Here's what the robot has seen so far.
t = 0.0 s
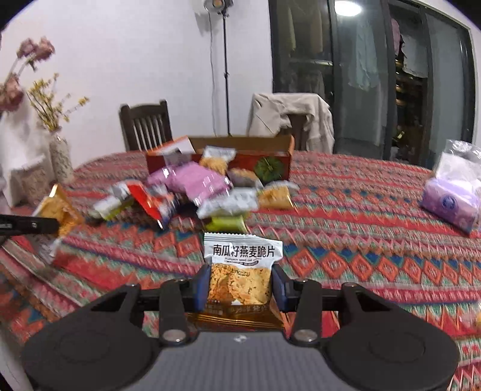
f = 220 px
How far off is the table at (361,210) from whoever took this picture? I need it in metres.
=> around 0.35 metres
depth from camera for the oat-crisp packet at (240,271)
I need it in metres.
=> around 0.13 metres
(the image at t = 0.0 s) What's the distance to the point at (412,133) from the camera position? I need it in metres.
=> around 2.60 metres
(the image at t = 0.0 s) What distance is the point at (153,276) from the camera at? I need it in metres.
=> around 0.23 metres
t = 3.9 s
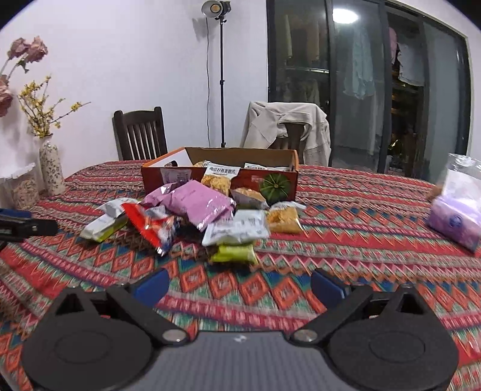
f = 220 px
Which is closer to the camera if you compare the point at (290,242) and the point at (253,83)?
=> the point at (290,242)
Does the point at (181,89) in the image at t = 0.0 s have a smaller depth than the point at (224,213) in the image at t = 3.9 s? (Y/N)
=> N
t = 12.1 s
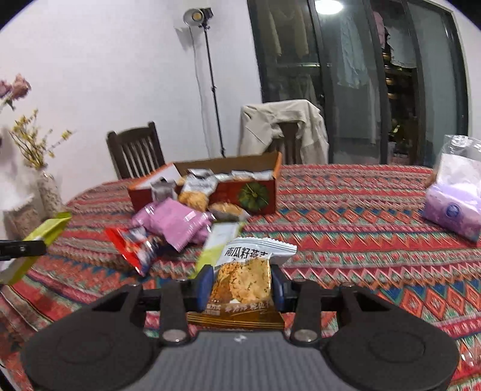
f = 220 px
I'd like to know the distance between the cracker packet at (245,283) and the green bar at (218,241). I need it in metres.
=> around 0.20 metres
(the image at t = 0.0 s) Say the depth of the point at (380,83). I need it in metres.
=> around 1.65 metres
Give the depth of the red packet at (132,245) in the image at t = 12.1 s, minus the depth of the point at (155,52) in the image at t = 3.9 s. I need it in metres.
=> -0.70 metres
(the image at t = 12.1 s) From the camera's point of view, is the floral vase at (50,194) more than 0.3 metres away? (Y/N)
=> Y
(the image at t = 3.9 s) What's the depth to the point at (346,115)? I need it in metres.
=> around 1.90 metres
